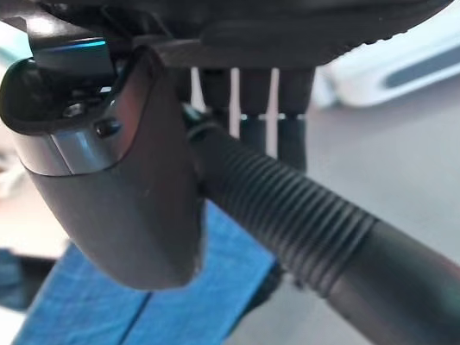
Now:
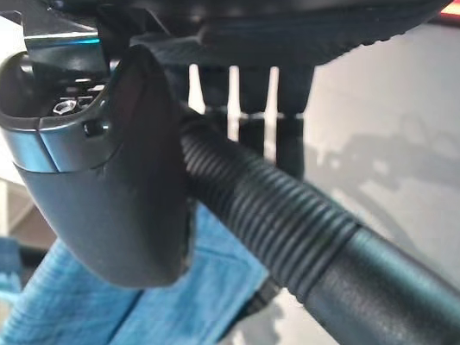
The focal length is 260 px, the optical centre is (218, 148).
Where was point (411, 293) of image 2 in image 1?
on the gripper
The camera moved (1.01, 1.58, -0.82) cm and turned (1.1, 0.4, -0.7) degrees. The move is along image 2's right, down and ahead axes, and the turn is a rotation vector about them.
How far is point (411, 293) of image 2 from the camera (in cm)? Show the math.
Match in image 1: it moves with the camera, so can't triangulate
Depth by eye ≈ 6.4 cm
